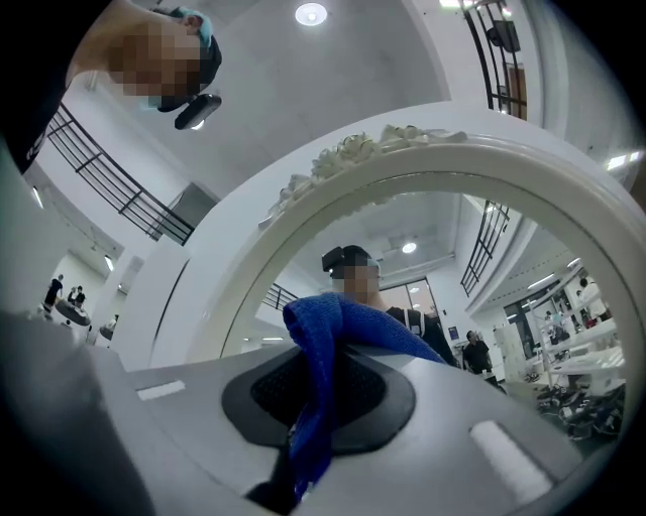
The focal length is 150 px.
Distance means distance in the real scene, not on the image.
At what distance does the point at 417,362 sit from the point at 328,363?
4.9cm

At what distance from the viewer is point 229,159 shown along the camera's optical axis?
3.170 metres

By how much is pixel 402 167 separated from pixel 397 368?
0.212 meters

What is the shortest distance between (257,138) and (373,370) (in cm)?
457.8

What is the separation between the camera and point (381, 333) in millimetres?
89

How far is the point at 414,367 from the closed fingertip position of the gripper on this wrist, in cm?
7.1

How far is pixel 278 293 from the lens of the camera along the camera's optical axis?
5.036 meters

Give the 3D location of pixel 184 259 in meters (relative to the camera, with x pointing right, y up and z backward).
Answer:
(-1.031, 0.006, -0.926)

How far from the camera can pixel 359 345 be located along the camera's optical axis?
0.089m

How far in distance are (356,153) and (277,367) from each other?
0.834 ft

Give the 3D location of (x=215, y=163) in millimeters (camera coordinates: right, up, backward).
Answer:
(-2724, 2487, -3093)

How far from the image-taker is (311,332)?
0.082 metres

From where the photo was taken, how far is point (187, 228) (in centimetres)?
285.7

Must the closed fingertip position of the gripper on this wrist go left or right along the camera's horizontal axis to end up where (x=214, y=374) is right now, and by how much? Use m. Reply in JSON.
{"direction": "left", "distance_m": 0.039}

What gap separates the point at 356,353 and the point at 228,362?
70mm

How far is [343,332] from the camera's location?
93 mm

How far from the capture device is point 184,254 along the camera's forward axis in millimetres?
931

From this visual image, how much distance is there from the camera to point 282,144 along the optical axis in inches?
131.92

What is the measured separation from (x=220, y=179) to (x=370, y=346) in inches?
190.06

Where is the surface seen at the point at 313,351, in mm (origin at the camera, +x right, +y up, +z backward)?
(-5, -52, -80)

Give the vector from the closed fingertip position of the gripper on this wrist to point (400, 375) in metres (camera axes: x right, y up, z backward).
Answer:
(0.042, 0.002, 0.053)
